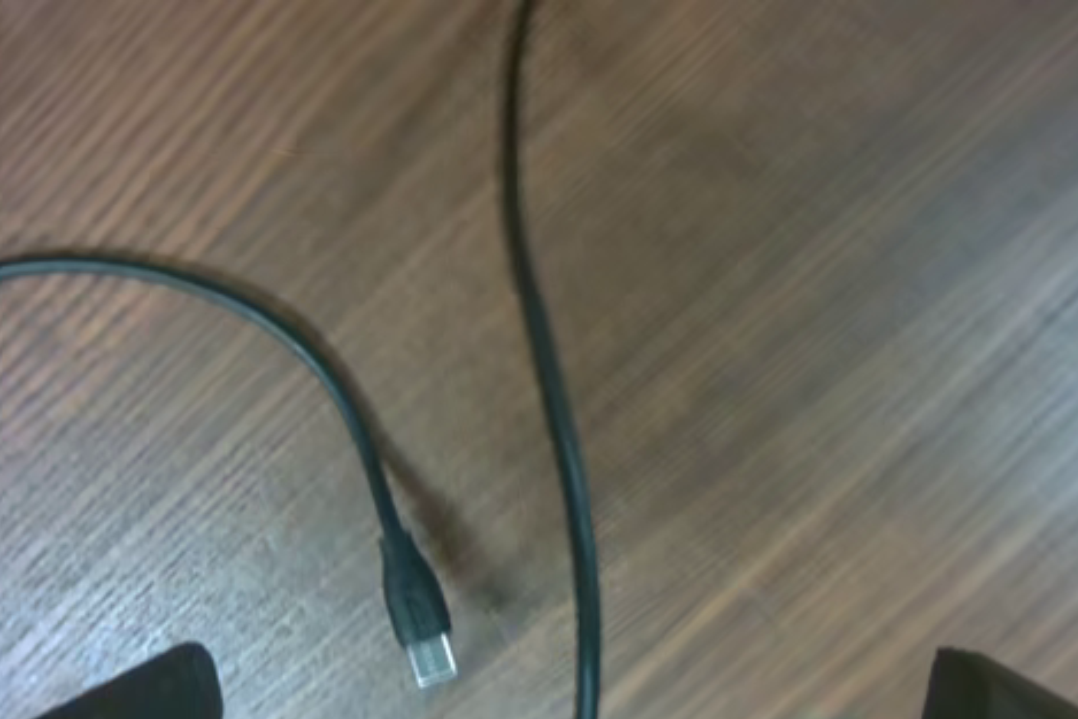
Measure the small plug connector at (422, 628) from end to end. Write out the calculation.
True size ≈ 3.1 cm
Endpoints: (391, 534), (440, 680)
Size in the image = √((440 − 391)² + (680 − 534)²) = 154 px
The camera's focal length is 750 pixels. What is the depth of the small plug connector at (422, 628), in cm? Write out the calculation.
Depth = focal length × true size ÷ size in the image = 750 × 3.1 ÷ 154 = 15.1 cm
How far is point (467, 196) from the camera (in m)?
0.144
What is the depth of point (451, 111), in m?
0.142
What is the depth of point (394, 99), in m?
0.142
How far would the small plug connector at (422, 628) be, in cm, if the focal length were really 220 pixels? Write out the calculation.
Depth = focal length × true size ÷ size in the image = 220 × 3.1 ÷ 154 = 4.4 cm
